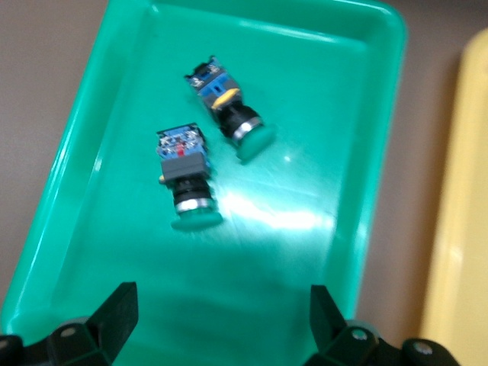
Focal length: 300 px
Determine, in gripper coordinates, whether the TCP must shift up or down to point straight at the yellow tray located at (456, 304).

down

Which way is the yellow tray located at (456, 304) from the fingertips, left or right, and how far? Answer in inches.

6.7 in to the right

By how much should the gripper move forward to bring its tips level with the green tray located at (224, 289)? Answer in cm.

6.8 cm

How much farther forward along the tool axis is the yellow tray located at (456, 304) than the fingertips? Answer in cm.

5.2 cm

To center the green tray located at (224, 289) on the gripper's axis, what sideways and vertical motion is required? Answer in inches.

0.2 in to the left / 1.3 in down

